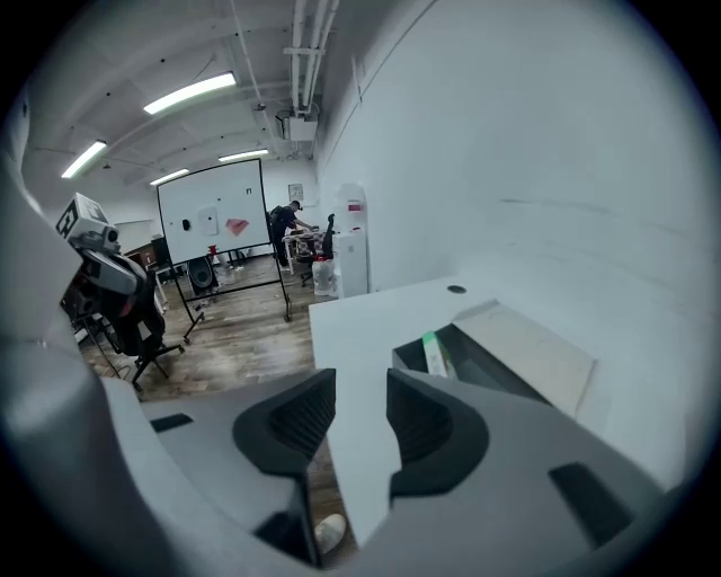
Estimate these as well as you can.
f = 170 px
How far does the spot at [466, 179] lie from the point of view of this shot?

Depth: 49 cm.

distance camera the spot at [470, 176]

It's about 48 cm away.

Who is nearer to the camera, the spot at [260, 172] or the spot at [291, 183]?

The closer one is the spot at [260, 172].

